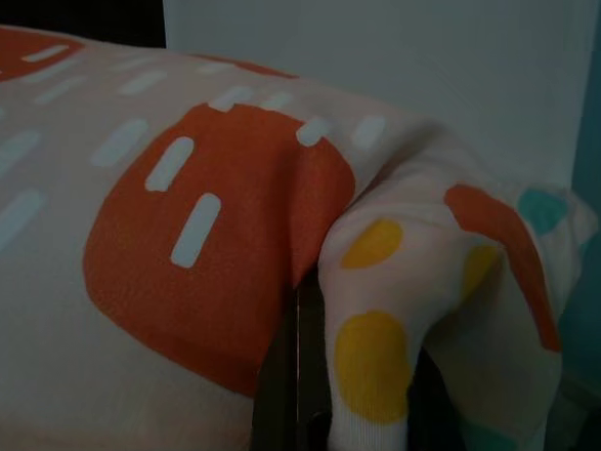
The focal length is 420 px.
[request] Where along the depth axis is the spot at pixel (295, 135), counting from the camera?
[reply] 0.107 m.
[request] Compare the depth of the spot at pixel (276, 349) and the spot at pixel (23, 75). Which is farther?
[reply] The spot at pixel (23, 75).
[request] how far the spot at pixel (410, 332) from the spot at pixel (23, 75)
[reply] 0.150 m.
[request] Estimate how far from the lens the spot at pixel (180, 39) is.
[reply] 0.400 m.
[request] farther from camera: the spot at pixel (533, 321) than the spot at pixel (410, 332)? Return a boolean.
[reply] True
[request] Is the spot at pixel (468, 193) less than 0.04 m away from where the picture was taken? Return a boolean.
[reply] False
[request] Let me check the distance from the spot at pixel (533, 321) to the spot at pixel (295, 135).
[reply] 0.070 m.
